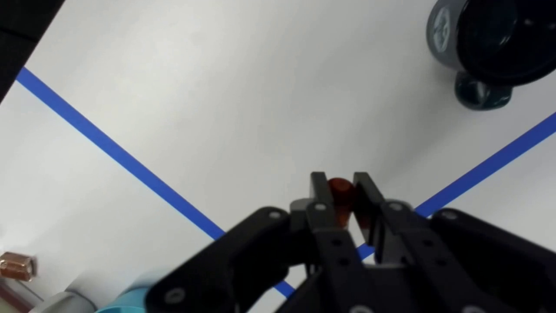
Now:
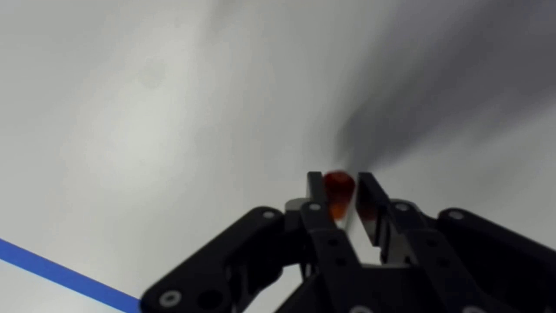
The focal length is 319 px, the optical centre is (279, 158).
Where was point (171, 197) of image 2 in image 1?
[187, 103]
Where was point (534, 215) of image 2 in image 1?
[370, 151]
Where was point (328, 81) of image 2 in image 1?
[281, 57]
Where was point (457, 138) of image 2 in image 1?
[336, 100]
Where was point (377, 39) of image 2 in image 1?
[305, 43]
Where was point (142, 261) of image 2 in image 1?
[157, 141]
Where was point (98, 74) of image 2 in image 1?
[170, 27]
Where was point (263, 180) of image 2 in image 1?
[239, 103]
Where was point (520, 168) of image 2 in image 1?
[364, 123]
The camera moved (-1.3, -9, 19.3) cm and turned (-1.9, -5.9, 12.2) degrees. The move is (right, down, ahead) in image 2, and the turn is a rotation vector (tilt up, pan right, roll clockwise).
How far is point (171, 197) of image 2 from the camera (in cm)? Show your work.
In image 1: (187, 103)
Lens distortion: small
Without the rotation = (187, 103) rotated by (1.9, 5.9, -12.2) degrees = (211, 111)
Shift in y = 111 - 197 = -86 px
Pixels from centre = 111 - 158 = -47 px
Depth = (focal length · move down - pixels from centre · move ahead) / shift = (319 · (-9) - (-47) · 19.3) / (-86) = (-2871 - (-907.1)) / (-86) = -1963.9 / (-86) = 22.8 cm
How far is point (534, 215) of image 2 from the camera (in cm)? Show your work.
In image 1: (370, 151)
Lens distortion: small
Without the rotation = (370, 151) rotated by (1.9, 5.9, -12.2) degrees = (402, 117)
Shift in x = 402 - 534 = -132 px
Pixels from centre = 402 - 279 = 123 px
Depth = (focal length · move right - pixels from centre · move ahead) / shift = (319 · (-1.3) - 123 · 19.3) / (-132) = (-414.7 - 2373.9) / (-132) = -2788.6 / (-132) = 21.1 cm
